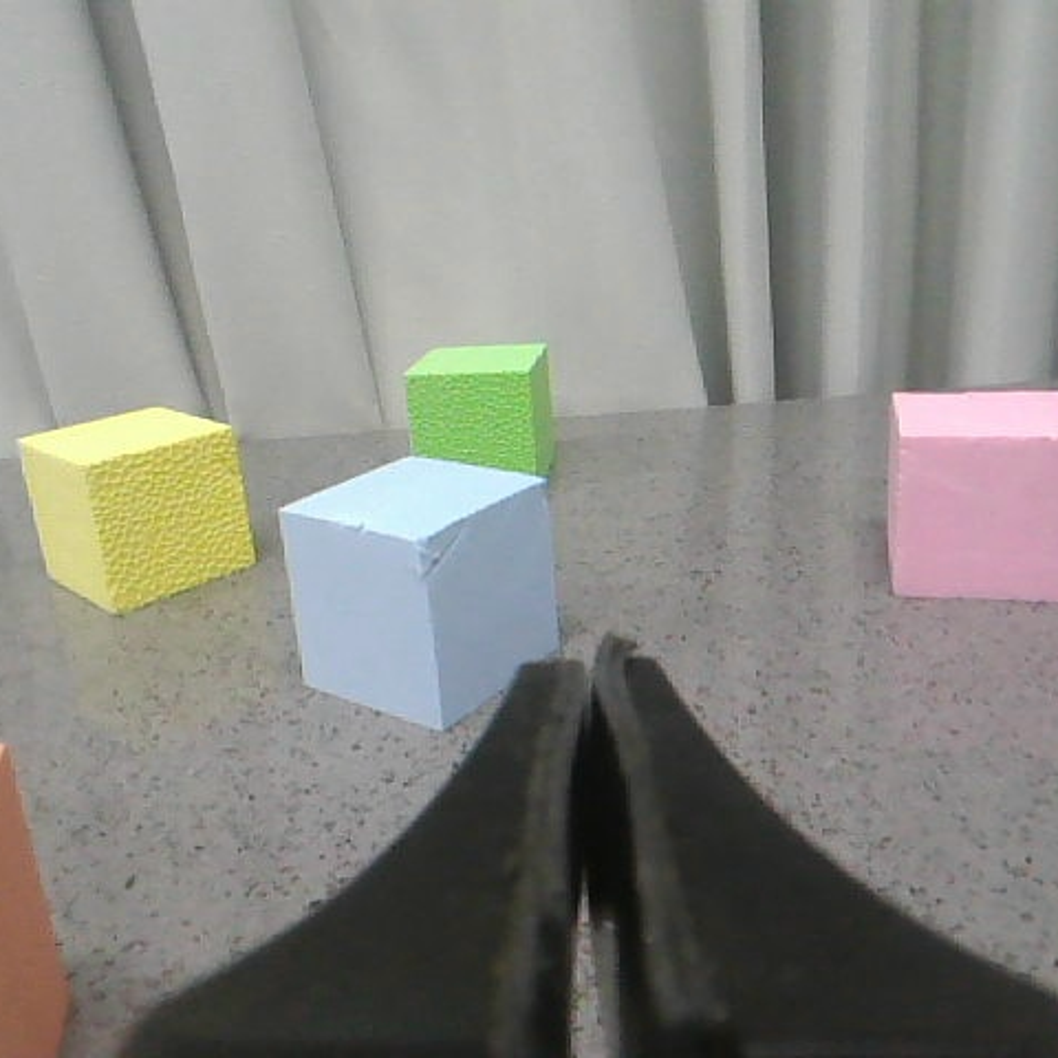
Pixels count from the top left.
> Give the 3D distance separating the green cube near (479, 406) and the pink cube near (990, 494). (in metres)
approximately 0.237 m
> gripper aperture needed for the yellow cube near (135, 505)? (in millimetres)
approximately 86 mm
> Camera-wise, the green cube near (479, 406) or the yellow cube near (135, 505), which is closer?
the yellow cube
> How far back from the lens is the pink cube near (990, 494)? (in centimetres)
approximately 36.6 cm
